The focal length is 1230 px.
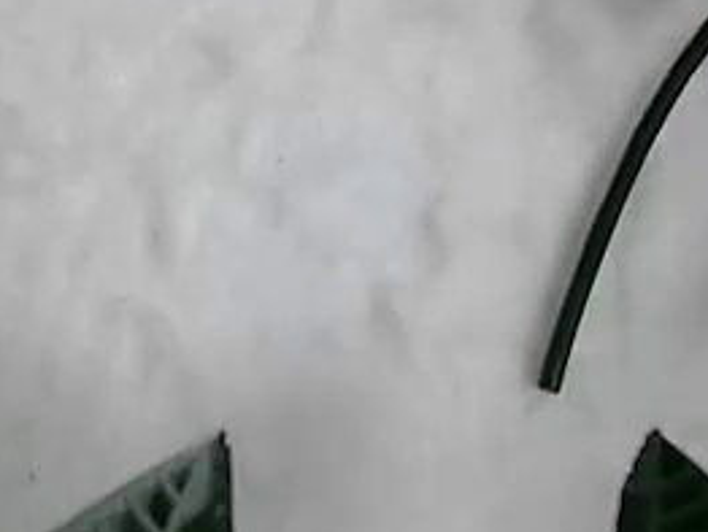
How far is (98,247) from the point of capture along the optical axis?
180 mm

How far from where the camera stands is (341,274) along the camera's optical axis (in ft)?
0.58

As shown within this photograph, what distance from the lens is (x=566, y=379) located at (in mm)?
169

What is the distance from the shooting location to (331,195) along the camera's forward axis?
0.18 metres

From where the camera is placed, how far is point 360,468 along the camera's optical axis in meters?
0.17

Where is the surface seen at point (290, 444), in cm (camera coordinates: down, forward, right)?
(2.5, 16.9, -0.9)

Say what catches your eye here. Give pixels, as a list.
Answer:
- black cord (549, 379)

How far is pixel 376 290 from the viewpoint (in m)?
0.17

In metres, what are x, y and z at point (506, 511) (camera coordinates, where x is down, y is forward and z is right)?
(0.032, 0.164, 0.020)

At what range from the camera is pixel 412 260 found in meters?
0.17

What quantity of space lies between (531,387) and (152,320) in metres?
0.05

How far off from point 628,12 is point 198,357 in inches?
3.17

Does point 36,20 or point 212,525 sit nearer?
point 212,525

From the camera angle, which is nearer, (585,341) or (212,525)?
(212,525)

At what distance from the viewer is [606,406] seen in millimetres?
167

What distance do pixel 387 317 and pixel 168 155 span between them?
42mm

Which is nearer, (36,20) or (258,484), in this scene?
(258,484)

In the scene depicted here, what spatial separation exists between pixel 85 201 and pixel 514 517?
0.08m
